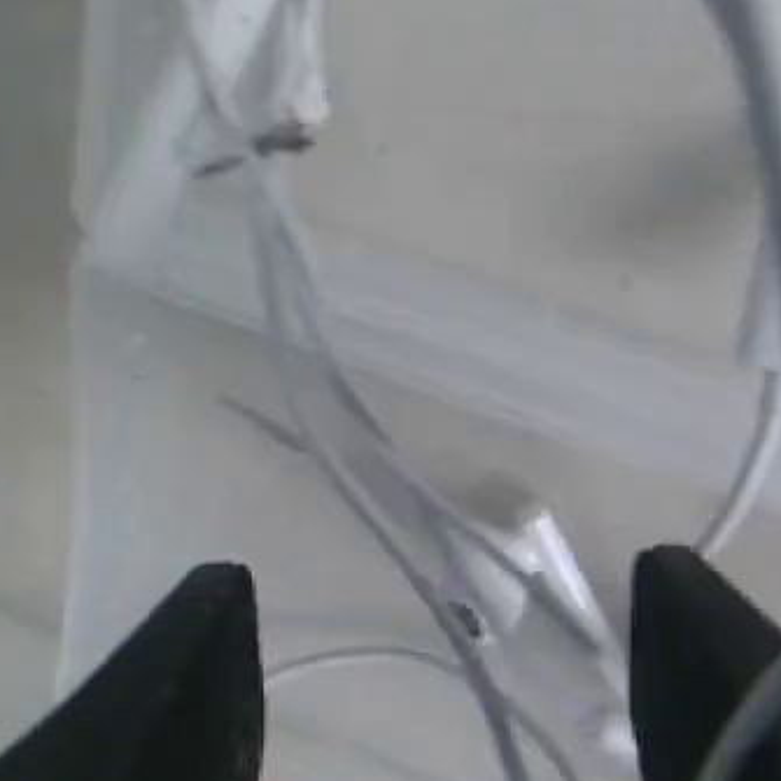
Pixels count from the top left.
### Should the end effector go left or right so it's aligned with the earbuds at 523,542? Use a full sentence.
Relative to my fingers, the earbuds at 523,542 is on my right.

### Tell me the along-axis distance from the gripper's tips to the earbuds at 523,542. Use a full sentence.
In the gripper's forward direction, the gap from the tips to the earbuds at 523,542 measures 0.042 meters.

